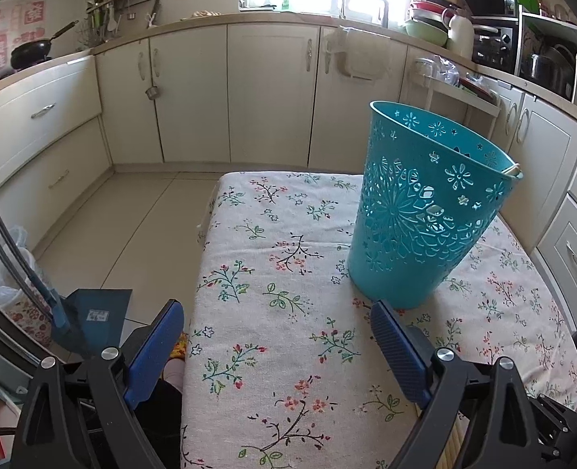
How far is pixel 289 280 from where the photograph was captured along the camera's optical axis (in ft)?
0.758

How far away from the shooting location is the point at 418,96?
78.3cm

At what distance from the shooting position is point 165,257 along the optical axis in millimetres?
793

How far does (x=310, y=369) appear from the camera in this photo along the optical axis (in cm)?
17.0

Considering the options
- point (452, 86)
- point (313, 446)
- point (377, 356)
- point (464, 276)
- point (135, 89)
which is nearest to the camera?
point (313, 446)

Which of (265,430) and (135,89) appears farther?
(135,89)

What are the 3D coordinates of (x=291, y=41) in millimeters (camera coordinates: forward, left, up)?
(764, -23, 759)

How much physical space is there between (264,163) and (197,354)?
1.085 m

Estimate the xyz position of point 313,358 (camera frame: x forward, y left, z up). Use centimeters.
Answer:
(17.7, -2.1, -9.7)

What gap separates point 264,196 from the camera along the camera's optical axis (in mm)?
328

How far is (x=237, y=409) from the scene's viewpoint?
139mm

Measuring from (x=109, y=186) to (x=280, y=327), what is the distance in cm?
137.4

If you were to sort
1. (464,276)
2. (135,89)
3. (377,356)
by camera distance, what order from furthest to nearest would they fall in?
(135,89) → (464,276) → (377,356)

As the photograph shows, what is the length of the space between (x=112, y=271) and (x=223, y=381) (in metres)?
0.806

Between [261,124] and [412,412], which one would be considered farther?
[261,124]

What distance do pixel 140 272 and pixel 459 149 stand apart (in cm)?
88.8

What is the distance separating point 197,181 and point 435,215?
1.180 m

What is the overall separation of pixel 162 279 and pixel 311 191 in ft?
2.026

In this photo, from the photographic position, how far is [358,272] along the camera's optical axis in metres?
0.226

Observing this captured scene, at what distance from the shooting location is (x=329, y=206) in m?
0.326

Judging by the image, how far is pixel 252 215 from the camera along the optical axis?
295mm

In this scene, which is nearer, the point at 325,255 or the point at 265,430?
the point at 265,430

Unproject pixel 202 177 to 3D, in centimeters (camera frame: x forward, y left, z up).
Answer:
(118.4, 43.6, 28.9)
